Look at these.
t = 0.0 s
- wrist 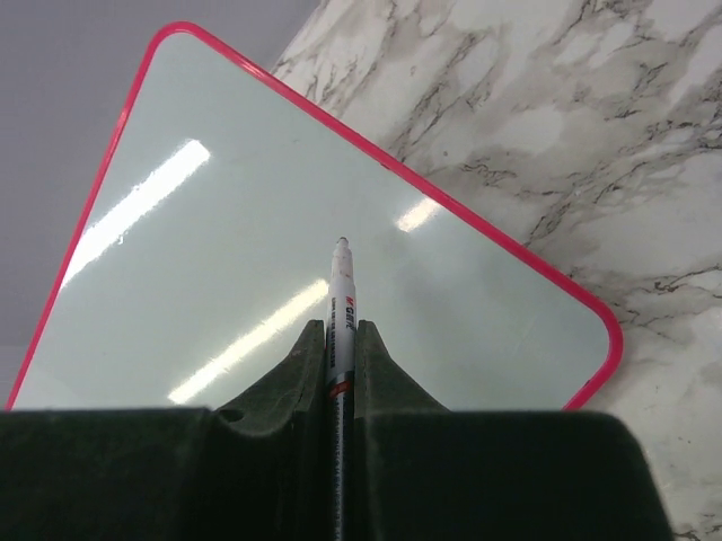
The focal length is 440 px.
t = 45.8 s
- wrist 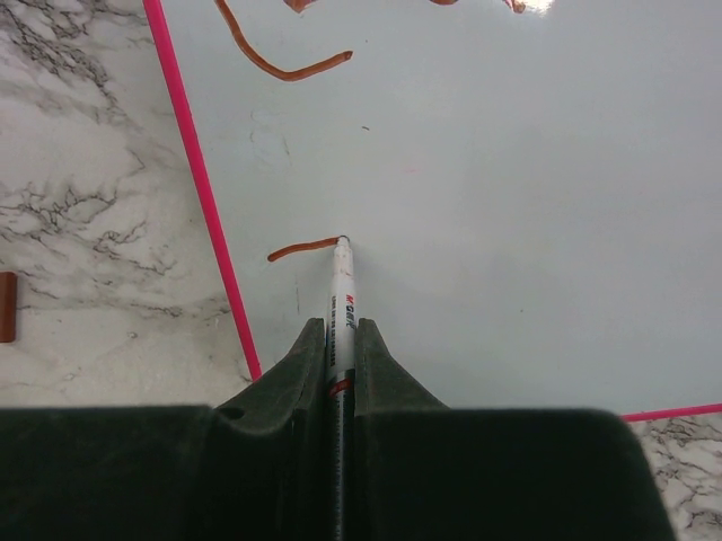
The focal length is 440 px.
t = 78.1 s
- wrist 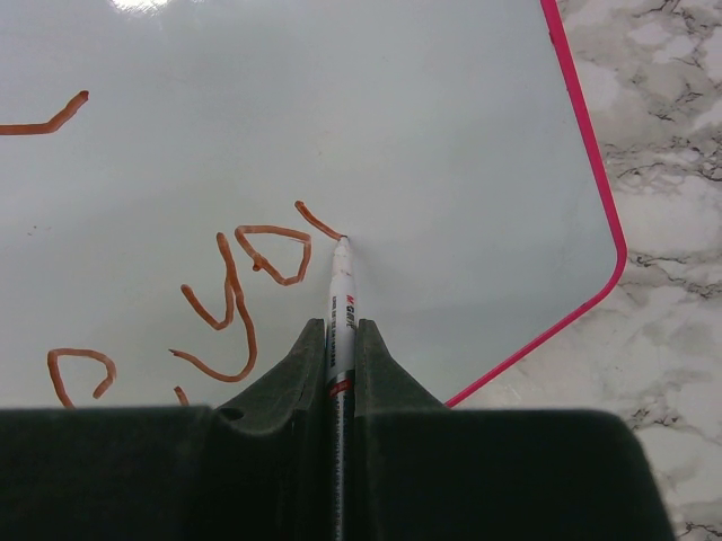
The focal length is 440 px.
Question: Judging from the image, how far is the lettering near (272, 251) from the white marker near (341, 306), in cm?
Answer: 5.6cm

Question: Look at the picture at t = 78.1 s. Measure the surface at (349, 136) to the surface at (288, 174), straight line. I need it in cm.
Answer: 2.8cm

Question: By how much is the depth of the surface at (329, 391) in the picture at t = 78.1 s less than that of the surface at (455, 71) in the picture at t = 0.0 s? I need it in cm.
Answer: 23.1cm

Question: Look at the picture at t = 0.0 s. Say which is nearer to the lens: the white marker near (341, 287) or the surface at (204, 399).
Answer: The white marker near (341, 287)

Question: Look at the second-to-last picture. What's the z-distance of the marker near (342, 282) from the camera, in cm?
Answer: 15.5cm

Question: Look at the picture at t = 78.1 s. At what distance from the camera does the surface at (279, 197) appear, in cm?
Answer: 17.7cm

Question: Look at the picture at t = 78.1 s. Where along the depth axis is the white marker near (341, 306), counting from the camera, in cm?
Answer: 14.2cm

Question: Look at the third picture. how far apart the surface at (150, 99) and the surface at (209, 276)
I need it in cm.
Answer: 6.9cm

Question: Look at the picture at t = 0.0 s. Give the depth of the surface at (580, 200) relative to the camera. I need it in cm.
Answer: 24.3cm

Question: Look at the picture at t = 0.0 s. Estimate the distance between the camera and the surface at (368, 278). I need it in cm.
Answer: 22.9cm

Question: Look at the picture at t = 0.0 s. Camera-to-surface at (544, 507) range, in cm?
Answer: 3.1cm

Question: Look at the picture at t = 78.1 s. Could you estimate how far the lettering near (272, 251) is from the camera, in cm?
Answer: 18.5cm

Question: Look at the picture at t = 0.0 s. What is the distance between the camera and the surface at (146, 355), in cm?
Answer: 28.2cm

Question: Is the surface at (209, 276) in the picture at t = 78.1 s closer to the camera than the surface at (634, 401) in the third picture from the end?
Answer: Yes

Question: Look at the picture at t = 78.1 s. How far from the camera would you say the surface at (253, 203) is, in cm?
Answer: 17.5cm

